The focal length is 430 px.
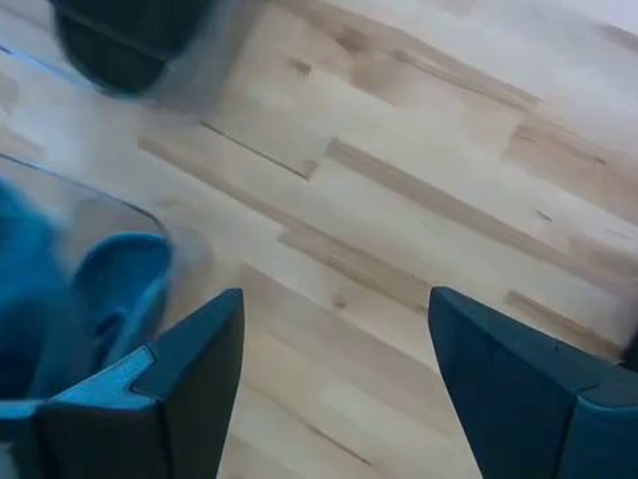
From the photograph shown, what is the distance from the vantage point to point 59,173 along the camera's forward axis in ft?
1.291

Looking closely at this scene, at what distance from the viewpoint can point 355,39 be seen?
14.41 inches

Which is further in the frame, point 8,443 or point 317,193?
point 317,193

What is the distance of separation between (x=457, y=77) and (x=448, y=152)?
6.1cm

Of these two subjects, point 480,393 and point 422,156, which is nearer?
point 480,393

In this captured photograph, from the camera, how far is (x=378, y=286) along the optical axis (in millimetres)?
365

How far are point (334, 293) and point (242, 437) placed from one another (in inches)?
5.91

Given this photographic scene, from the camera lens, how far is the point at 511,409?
0.246 ft

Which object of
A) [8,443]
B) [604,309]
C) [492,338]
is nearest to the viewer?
[8,443]

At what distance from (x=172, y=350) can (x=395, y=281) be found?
305 millimetres

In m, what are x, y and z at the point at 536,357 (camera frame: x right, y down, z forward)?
(0.035, 0.019, 0.071)

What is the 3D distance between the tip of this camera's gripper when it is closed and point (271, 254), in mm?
268

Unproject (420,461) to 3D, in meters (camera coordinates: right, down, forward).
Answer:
(0.084, 0.184, 0.361)

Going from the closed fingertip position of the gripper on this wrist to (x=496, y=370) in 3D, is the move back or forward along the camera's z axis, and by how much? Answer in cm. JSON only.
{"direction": "back", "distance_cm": 3.0}

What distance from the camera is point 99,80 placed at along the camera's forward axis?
1.156ft

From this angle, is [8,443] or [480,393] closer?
[8,443]

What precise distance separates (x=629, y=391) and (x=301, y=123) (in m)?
0.338

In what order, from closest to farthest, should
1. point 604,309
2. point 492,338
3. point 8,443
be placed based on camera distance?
point 8,443 < point 492,338 < point 604,309

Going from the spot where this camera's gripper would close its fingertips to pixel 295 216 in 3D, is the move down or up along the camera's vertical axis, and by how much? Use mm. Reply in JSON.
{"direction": "up", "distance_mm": 38}

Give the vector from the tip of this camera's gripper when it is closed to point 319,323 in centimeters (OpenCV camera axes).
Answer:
(-0.7, 5.3, 26.0)

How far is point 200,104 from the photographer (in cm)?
38.0

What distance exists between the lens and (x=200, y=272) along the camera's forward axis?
14.95 inches

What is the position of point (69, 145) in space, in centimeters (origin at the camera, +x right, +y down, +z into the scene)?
(-23.1, -8.7, 39.3)

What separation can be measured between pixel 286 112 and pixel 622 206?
280 millimetres

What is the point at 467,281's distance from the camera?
0.357m

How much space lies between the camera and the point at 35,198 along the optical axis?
0.396 meters

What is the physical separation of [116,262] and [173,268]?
4.7 cm
